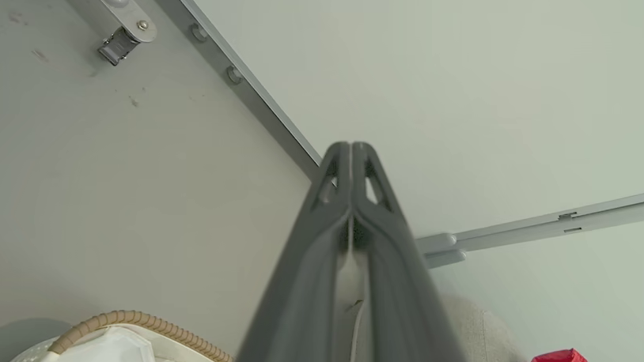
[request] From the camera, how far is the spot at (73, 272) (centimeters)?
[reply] 47.9 cm
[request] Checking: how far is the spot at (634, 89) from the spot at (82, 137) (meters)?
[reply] 0.818 m
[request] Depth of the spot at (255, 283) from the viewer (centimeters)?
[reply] 70.6 cm
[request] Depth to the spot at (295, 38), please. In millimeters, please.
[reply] 637 mm
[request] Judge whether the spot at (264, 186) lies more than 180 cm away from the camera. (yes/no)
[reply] no
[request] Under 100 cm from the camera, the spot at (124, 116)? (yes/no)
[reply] yes
